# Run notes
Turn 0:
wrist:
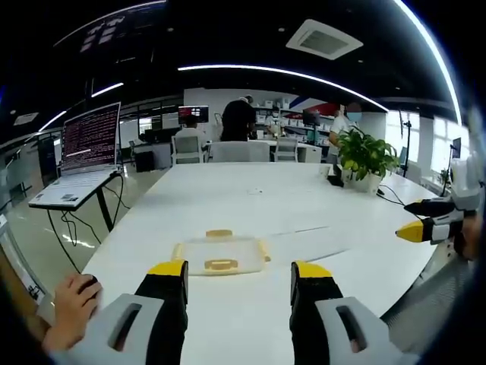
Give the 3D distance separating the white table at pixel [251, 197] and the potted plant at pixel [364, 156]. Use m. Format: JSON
{"value_m": 0.61}
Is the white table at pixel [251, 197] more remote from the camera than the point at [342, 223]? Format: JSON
{"value": true}
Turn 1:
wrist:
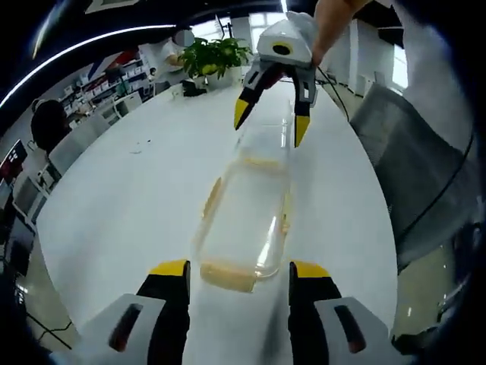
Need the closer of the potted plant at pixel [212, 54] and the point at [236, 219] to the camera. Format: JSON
{"value": "point at [236, 219]"}
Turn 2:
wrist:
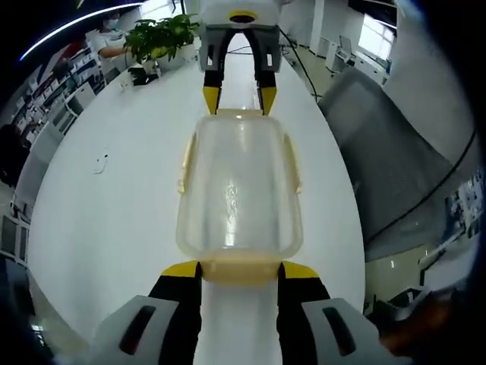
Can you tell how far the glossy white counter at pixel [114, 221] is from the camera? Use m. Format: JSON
{"value_m": 0.24}
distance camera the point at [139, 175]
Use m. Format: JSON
{"value_m": 0.28}
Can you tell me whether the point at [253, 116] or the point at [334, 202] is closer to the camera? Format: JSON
{"value": "point at [253, 116]"}
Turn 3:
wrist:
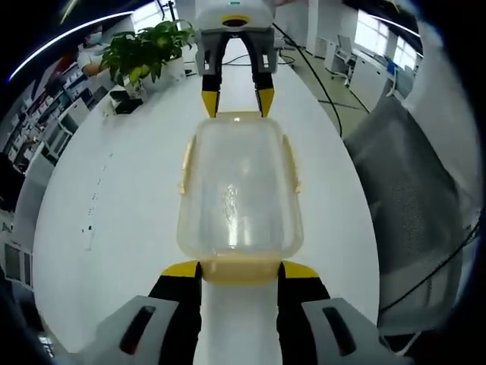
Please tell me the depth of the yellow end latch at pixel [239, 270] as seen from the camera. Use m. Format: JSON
{"value_m": 0.11}
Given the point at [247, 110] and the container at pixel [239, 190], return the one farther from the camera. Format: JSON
{"value": "point at [247, 110]"}
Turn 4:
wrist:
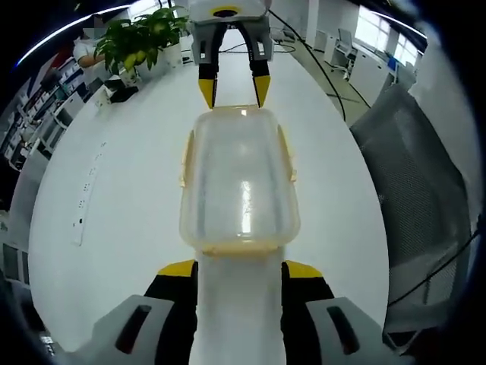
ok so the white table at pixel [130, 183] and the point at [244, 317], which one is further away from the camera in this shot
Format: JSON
{"value": "white table at pixel [130, 183]"}
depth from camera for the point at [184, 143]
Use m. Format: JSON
{"value_m": 0.27}
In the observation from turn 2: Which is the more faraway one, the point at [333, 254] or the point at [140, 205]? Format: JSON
{"value": "point at [140, 205]"}
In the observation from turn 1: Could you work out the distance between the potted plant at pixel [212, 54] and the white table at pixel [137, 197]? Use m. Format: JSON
{"value_m": 0.74}
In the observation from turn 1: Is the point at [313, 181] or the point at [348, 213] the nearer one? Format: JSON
{"value": "point at [348, 213]"}
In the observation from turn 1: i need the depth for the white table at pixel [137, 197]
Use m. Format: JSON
{"value_m": 0.26}
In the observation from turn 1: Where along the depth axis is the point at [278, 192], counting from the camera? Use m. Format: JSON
{"value_m": 0.24}
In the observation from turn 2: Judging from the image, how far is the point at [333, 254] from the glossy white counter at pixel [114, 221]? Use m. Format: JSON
{"value_m": 0.40}
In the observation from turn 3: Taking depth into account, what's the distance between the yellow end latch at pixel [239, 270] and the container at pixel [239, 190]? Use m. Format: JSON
{"value_m": 0.12}
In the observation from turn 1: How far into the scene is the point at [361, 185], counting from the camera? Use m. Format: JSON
{"value_m": 0.23}
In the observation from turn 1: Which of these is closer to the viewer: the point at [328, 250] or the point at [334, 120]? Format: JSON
{"value": "point at [328, 250]"}
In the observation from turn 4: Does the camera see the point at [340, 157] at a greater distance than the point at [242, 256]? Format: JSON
{"value": true}
